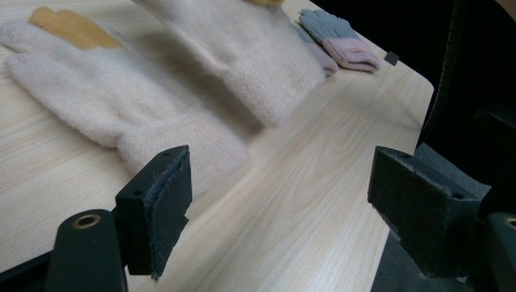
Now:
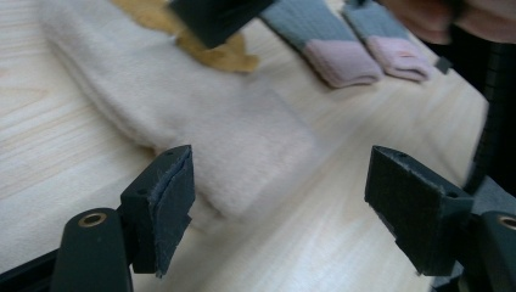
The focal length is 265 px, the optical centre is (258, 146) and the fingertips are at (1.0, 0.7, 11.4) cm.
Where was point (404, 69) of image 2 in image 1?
[356, 62]
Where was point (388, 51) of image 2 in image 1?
[341, 49]
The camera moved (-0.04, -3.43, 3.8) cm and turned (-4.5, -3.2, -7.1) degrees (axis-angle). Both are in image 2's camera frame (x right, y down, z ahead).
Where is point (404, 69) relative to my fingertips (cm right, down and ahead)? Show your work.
Match in image 1: (356, 62)
Lens distortion: small
Corrected for the turn = (356, 62) rotated by (4.5, 3.2, 7.1) degrees = (388, 51)
Shift in y = 51 - 69 = -18 px
Pixels from centre = 51 - 146 = -95 px
Depth = (focal length * move down - pixels from centre * move ahead) / shift = (265 * (-3.43) - (-95) * 3.8) / (-18) = (-908.95 - (-361)) / (-18) = -547.95 / (-18) = 30.4 cm
Right of the camera: about 16.9 cm
Down from the camera: about -8.8 cm
From the fingertips = (right, down, depth) - fingertips = (16.9, -8.8, 30.4) - (1.0, 0.7, 11.4) = (15.9, -9.5, 19.0) cm
Between the fingers? no
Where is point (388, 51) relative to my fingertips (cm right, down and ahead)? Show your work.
Match in image 1: (341, 49)
Lens distortion: small
Corrected for the turn = (341, 49) rotated by (4.5, 3.2, 7.1) degrees = (374, 35)
Shift in y = 35 - 51 = -16 px
Pixels from centre = 35 - 146 = -111 px
Depth = (focal length * move down - pixels from centre * move ahead) / shift = (265 * (-3.43) - (-111) * 3.8) / (-16) = (-908.95 - (-421.8)) / (-16) = -487.15 / (-16) = 30.4 cm
Right of the camera: about 15.1 cm
Down from the camera: about -10.9 cm
From the fingertips = (right, down, depth) - fingertips = (15.1, -10.9, 30.4) - (1.0, 0.7, 11.4) = (14.1, -11.6, 19.0) cm
Between the fingers? no
